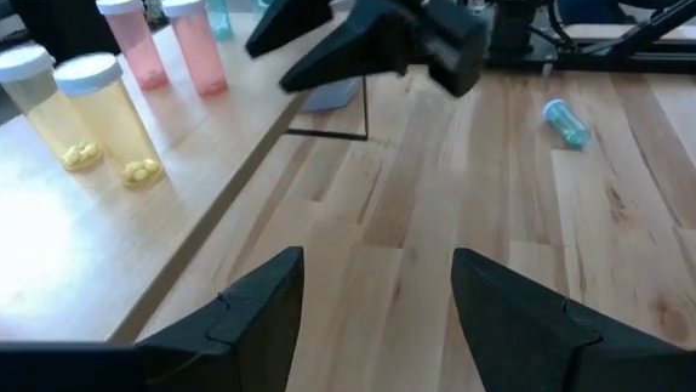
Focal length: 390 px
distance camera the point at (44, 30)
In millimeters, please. 2583 millimeters
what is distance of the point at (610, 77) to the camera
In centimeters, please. 53.3 centimeters
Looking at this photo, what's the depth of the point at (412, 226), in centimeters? 36.1 centimeters
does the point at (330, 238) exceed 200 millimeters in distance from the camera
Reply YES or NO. YES
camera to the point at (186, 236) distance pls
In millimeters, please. 172 millimeters
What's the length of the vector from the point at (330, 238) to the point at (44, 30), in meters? 3.194 meters
